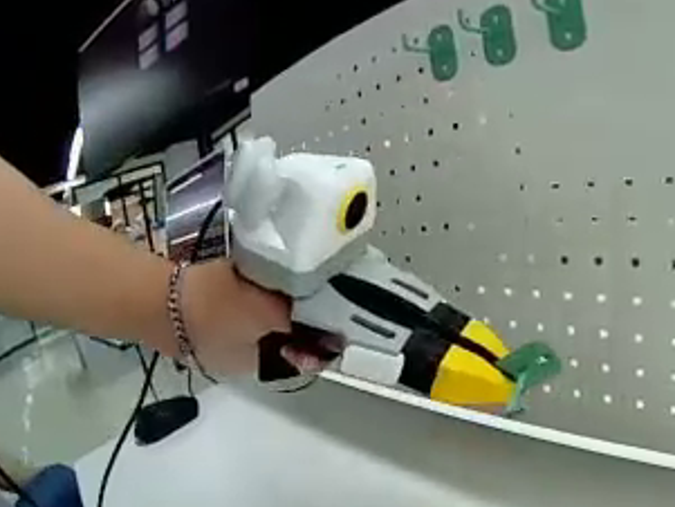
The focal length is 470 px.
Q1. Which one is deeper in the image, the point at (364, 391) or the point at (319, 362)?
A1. The point at (364, 391), I'd say.

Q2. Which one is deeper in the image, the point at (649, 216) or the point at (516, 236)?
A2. The point at (516, 236), I'd say.

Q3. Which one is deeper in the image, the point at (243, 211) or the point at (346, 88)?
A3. The point at (346, 88), I'd say.

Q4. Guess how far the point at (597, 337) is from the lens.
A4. Estimated at 28.2cm.

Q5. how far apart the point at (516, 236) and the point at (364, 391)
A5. About 29.0cm.

